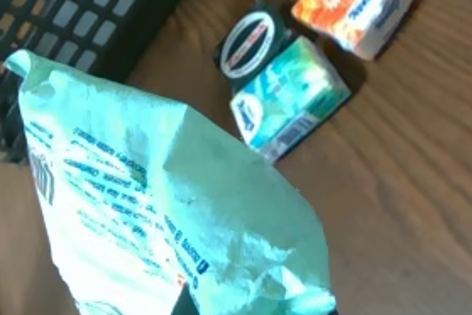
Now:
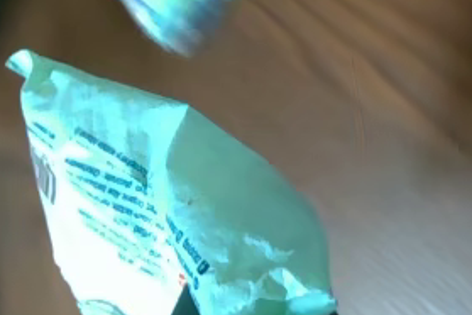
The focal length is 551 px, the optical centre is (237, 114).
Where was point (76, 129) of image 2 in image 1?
moved
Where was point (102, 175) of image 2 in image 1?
moved
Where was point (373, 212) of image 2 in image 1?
out of view
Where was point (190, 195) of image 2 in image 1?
moved
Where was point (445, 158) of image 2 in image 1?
out of view
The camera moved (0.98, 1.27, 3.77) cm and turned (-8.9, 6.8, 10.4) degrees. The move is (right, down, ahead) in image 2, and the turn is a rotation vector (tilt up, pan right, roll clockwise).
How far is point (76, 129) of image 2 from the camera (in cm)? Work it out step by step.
Same point in image 1: it moved, so can't triangulate
Estimated depth ≈ 11.3 cm
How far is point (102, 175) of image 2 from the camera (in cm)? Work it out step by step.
Same point in image 1: it moved, so can't triangulate
Estimated depth ≈ 10.8 cm
